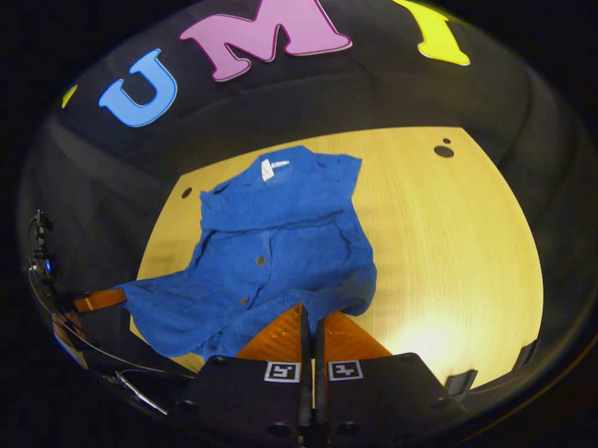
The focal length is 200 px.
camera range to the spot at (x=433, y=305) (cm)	23
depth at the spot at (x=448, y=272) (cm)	25
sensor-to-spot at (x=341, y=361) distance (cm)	7
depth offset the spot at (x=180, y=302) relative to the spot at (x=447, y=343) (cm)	16
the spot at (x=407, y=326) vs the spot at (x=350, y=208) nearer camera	spot at (x=407, y=326)
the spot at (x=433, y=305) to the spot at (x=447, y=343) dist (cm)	8
